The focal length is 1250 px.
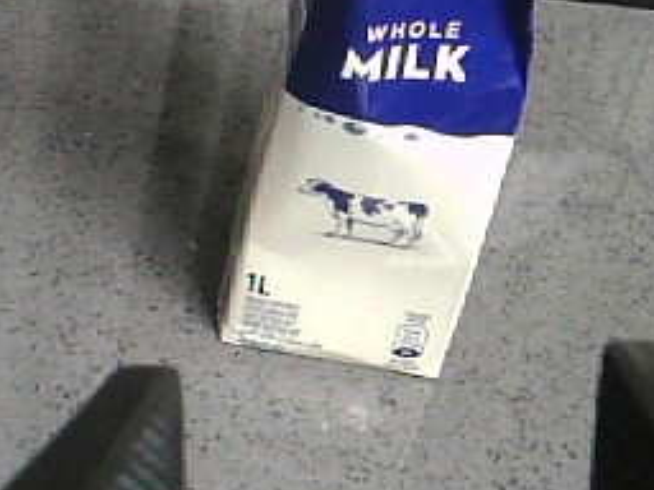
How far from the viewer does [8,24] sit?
52.1 cm

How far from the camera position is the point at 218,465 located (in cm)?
38.3

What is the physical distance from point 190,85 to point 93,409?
0.414 metres

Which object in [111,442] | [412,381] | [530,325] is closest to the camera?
[111,442]

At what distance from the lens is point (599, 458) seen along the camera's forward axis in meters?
0.115

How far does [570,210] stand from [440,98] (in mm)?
179

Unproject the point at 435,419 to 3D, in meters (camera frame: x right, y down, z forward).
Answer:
(0.035, 0.056, 0.411)

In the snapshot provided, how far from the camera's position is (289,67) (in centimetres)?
34.4

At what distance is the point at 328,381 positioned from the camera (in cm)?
41.4

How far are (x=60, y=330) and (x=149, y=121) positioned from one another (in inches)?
4.43

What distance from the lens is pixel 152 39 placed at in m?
0.532

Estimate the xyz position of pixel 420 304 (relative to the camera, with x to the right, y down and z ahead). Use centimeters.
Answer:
(3.0, 1.9, 40.0)

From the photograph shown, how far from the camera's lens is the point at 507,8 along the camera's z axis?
1.082 ft

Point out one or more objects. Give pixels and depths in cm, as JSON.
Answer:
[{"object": "milk", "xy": [402, 72], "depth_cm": 33.4}]

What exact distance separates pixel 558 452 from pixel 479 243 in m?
0.081

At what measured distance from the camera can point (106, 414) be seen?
108 millimetres

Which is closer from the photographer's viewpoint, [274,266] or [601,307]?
[274,266]

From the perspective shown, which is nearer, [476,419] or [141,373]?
[141,373]
